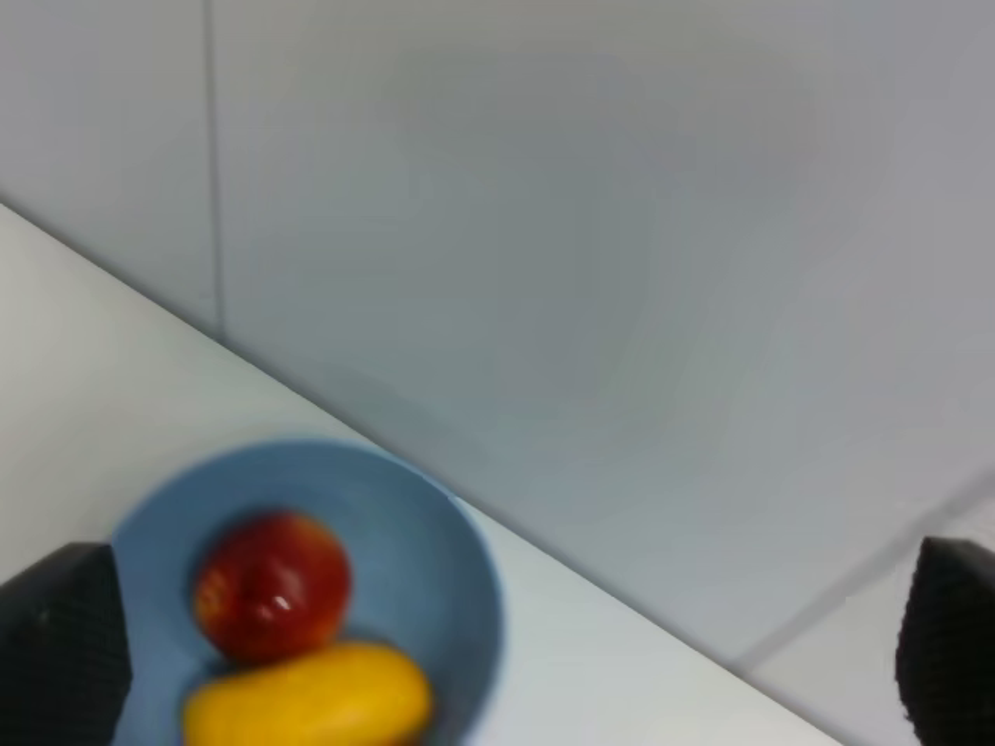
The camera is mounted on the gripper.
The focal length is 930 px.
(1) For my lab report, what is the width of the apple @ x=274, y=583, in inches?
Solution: 3.0
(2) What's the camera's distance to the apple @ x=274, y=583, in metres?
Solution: 0.442
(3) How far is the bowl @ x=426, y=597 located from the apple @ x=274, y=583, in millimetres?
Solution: 87
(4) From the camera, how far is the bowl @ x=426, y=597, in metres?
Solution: 0.492
